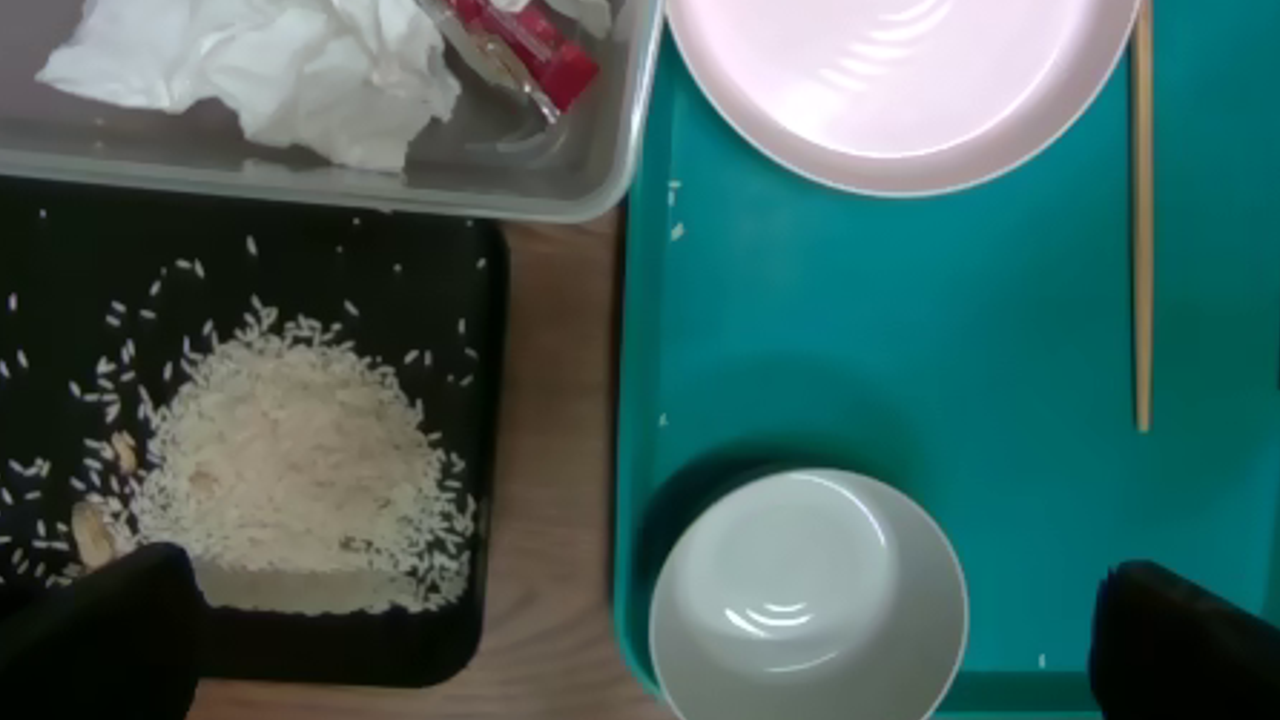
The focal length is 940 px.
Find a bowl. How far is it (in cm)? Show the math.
Location: (810, 589)
Opposite edges: (650, 622), (965, 622)
Size in the image = 965 - 650 = 315 px
True size ≈ 12.4 cm
Distance from the camera = focal length · true size / size in the image = 940 · 12.4 / 315 = 37.0 cm
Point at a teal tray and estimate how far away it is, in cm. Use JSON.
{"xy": [888, 337], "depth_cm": 38.5}
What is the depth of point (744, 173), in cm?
37.4
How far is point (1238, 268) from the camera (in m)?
0.391
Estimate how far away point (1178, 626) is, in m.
0.081
